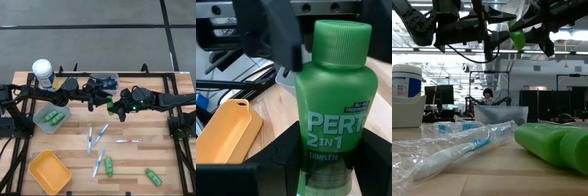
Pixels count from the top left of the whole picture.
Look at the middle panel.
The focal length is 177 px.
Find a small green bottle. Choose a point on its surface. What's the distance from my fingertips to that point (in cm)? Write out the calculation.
Where the fingertips would meet: at (327, 128), depth ≈ 10.9 cm
Small green bottle: at (336, 109), depth ≈ 7.0 cm
Ahead = object depth - fingertip depth = 7.0 - 10.9 = -3.9 cm
Right of the fingertips ≈ 0.0 cm
Down from the fingertips ≈ -1.4 cm
Straight-line distance = sqrt(ahead^2 + right^2 + down^2) = sqrt((-3.9)^2 + 0.0^2 + (-1.4)^2) = 4.1 cm
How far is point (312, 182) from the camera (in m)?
0.087
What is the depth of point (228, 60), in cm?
90.9
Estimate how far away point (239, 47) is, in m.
0.134
